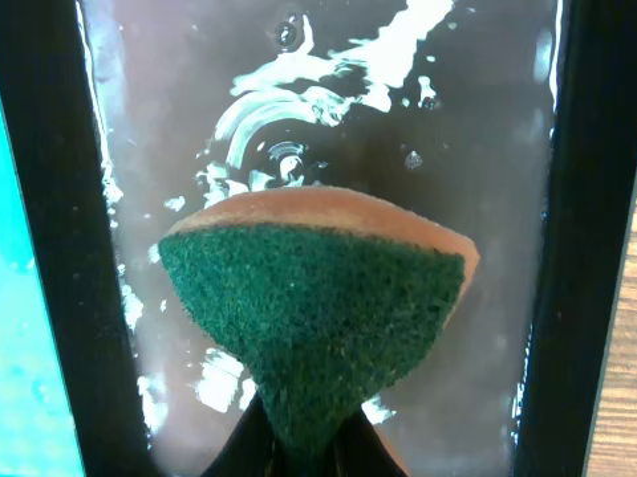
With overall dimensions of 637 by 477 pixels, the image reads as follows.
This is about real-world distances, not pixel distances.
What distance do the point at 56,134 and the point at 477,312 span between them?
172 millimetres

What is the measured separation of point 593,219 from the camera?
135 mm

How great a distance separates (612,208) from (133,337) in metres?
0.189

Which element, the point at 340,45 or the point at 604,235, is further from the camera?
the point at 340,45

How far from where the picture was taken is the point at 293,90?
15.6 cm

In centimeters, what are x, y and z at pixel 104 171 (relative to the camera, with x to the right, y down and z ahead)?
(-8.7, -2.7, 17.0)

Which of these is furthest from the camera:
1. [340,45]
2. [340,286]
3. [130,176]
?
[130,176]

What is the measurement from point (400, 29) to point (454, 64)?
0.022 meters

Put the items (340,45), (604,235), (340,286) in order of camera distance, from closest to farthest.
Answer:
(340,286)
(604,235)
(340,45)

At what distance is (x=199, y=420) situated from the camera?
204 millimetres

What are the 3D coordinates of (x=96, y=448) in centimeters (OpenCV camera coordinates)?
(-9.1, 8.6, 17.2)

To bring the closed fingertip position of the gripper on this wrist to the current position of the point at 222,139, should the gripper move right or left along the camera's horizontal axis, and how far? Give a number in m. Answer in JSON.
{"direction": "left", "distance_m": 0.033}

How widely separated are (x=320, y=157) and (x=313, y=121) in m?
0.013

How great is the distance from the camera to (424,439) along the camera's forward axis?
19.5cm

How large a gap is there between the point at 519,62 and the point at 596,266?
0.072 m

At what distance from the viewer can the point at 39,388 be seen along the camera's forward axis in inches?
8.06

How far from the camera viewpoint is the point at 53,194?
148 mm

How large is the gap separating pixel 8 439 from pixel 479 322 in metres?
0.241

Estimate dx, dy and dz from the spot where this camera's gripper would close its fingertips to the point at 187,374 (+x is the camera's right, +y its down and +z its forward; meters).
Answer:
(-0.057, 0.028, 0.102)

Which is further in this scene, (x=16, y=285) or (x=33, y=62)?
(x=16, y=285)

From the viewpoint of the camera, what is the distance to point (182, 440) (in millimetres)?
208

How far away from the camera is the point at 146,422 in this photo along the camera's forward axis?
0.206 meters

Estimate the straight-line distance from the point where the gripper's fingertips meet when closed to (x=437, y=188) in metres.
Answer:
0.098

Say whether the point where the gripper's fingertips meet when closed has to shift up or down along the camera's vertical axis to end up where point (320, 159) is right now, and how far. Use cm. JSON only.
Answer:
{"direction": "up", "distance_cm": 6.4}

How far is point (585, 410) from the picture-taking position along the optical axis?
0.464 ft

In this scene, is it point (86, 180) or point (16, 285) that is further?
point (16, 285)

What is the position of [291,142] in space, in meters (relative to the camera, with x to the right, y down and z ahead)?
(-0.010, -0.036, 0.162)
